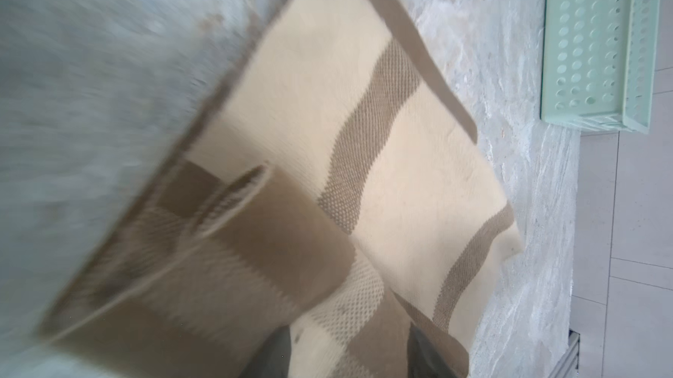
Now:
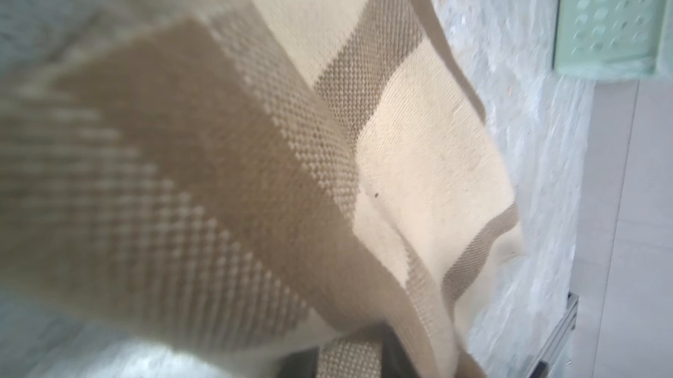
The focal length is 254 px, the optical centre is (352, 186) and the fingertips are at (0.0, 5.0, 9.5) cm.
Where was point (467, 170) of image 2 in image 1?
[463, 179]
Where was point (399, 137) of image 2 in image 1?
[406, 159]
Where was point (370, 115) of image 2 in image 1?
[382, 145]
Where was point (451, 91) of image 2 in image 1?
[445, 119]
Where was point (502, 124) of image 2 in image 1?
[498, 160]
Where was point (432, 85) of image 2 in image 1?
[430, 117]
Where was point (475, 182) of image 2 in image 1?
[470, 189]
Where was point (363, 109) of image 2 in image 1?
[377, 141]
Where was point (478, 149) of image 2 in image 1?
[470, 163]
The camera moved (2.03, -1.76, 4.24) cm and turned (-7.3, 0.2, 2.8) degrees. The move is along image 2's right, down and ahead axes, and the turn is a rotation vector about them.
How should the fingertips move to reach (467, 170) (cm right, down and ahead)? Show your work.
In image 1: (463, 179)
Lens distortion: small, but non-square pixels can throw off triangulation
Estimated depth: about 19.5 cm
Right of the camera = (x - centre x) * depth / focal length = (467 - 352) * 19.5 / 254 = 8.8 cm
Down from the camera = (y - centre y) * depth / focal length = (170 - 186) * 19.5 / 254 = -1.2 cm
Offset = (right, down, depth) - fingertips = (8.8, -1.2, 19.5) - (0.0, 5.0, 9.5) = (8.8, -6.2, 10.0) cm
If I closed now, would that point be between the fingertips? no
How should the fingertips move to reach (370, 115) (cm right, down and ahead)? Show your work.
In image 1: (382, 145)
Lens distortion: small
With the camera's turn undone = (382, 145) rotated by (7.3, -0.2, -2.8) degrees = (379, 109)
Disparity in x = 379 - 370 = 9 px, too small to triangulate
Estimated depth: about 12.8 cm
Right of the camera: about 0.9 cm
Down from the camera: about -3.4 cm
Offset = (right, down, depth) - fingertips = (0.9, -3.4, 12.8) - (0.0, 5.0, 9.5) = (0.9, -8.4, 3.3) cm
If I closed now, would that point be between the fingertips? no
